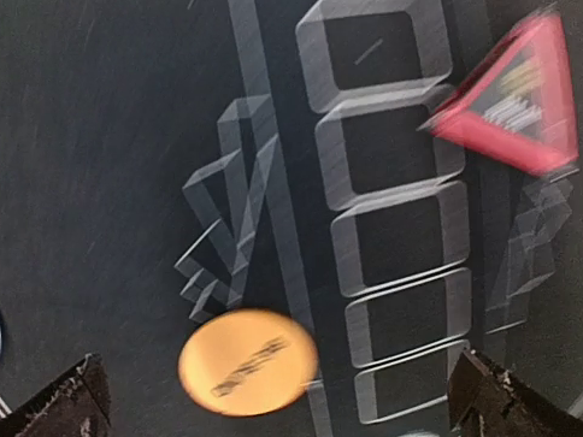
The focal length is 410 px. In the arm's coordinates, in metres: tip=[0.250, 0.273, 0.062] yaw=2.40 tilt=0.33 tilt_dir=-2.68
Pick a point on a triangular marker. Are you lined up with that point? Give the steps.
Triangular marker: pixel (510, 113)
Spot straight below the gripper: (265, 306)
Gap right in the picture ~ 0.093 m
Gap up in the picture ~ 0.069 m
Picture right, in the arm's axes = (cos(yaw), sin(yaw)) = (cos(2.40), sin(2.40)) = (-0.737, 0.675)
Picture up, in the arm's axes = (-sin(yaw), cos(yaw)) = (-0.675, -0.737)
Move = gap right * picture right + gap up * picture up = 0.093 * (-0.737, 0.675) + 0.069 * (-0.675, -0.737) = (-0.115, 0.012) m
Target = tip + move = (0.250, 0.273) + (-0.115, 0.012) = (0.135, 0.285) m
Length of the move = sqrt((-0.115)**2 + 0.012**2) = 0.116 m
Lined up (within 0.02 m)? 0.116 >= 0.02, so no
